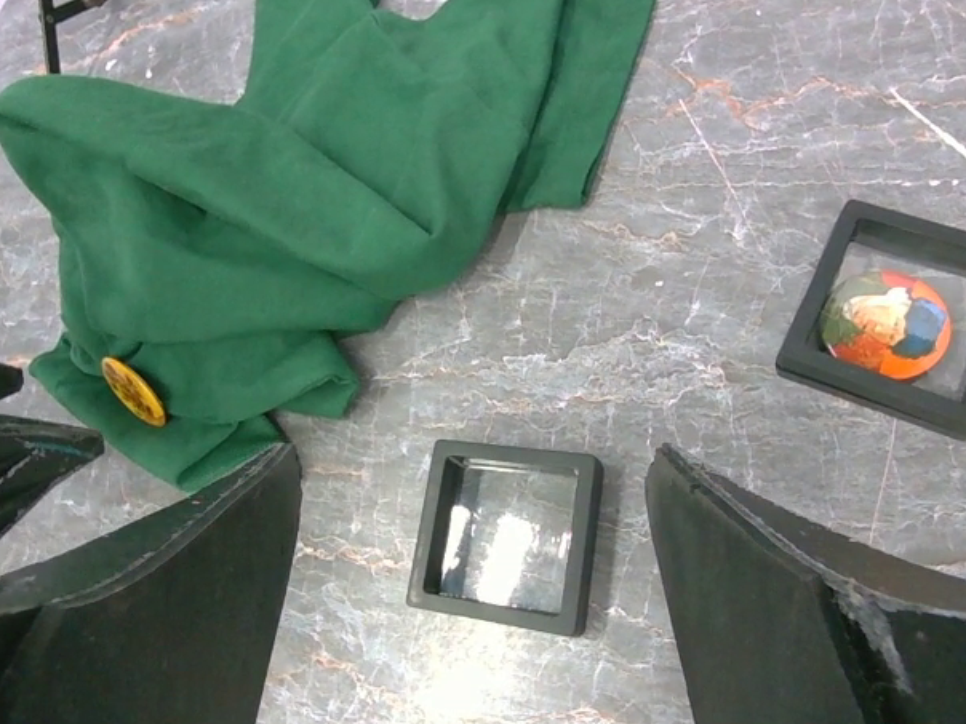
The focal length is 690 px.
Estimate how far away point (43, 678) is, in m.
0.061
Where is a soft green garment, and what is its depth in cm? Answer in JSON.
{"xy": [259, 216], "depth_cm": 31.1}
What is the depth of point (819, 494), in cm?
25.6
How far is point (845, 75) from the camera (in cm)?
30.5
